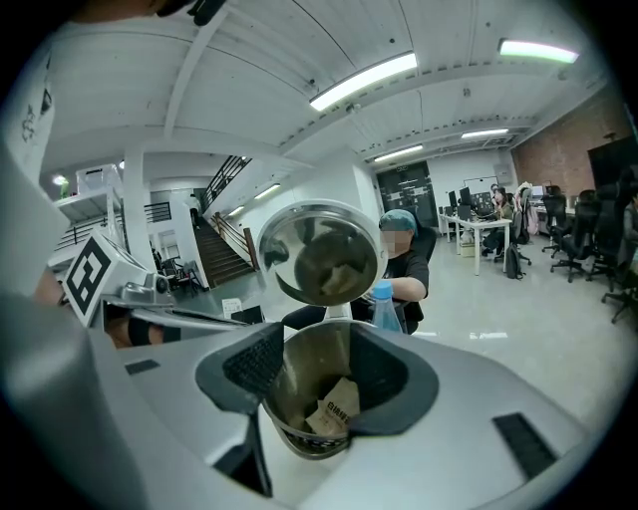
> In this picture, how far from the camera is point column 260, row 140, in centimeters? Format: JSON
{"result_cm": 226.8}
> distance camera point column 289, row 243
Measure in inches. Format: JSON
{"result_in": 5.0}
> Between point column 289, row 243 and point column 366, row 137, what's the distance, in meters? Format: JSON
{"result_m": 3.867}
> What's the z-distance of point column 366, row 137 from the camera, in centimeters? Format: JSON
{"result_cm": 280.8}
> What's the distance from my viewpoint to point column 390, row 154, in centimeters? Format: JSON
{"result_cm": 300.4}
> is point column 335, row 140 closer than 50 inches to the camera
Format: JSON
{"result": false}
